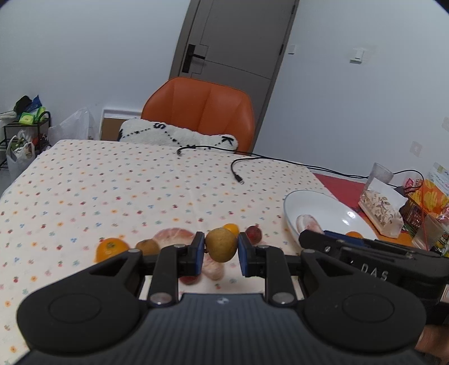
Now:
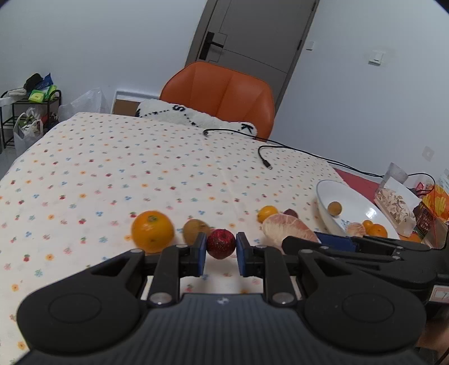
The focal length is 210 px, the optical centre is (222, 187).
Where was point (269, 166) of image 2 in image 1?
[241, 181]
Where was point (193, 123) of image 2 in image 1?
[174, 140]
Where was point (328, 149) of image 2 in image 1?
[315, 152]
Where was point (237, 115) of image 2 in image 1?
[218, 128]
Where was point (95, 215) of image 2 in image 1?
[70, 242]
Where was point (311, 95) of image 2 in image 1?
[295, 100]
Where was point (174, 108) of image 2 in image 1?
[155, 126]
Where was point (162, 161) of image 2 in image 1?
[133, 186]
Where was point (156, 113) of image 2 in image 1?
[137, 132]
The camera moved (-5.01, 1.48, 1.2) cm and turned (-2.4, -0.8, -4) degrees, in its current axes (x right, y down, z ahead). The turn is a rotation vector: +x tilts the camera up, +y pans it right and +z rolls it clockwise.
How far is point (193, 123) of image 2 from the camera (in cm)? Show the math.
Same point in image 1: (174, 140)
Lens distortion: small
With the camera's turn undone = (174, 140) rotated by (2.4, 0.8, 4) degrees = (180, 128)
Parallax in x = 180 - 193 = -13 px
Pixels from centre = 180 - 222 = -42 px
Depth = (focal length * move right - pixels from centre * move ahead) / parallax = (210 * (-5.01) - (-42) * 1.2) / (-13) = (-1052.1 - (-50.4)) / (-13) = -1001.7 / (-13) = 77.1 cm
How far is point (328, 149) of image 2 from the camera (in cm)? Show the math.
Same point in image 1: (315, 152)
Lens distortion: too large to triangulate
Estimated depth: about 119.1 cm
